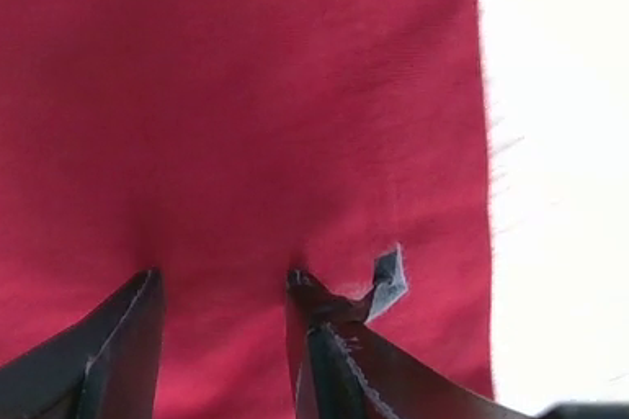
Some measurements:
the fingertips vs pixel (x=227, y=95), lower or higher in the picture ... lower
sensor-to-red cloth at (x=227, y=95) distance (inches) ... 4.8
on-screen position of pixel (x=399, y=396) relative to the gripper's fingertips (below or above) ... below
